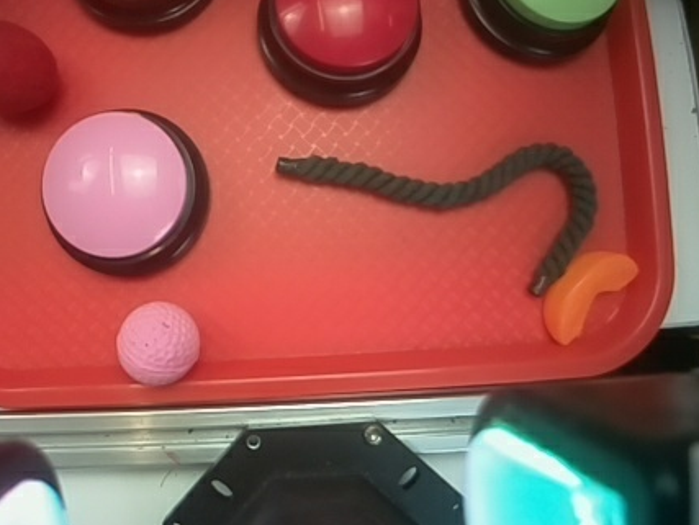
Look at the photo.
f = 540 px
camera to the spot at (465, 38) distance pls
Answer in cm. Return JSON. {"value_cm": 31.4}
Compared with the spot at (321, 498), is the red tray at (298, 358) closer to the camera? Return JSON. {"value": false}
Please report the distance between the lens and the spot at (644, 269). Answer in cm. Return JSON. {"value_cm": 31.3}
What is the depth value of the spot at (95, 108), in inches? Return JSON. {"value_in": 11.0}
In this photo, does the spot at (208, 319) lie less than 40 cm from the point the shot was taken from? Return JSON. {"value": true}
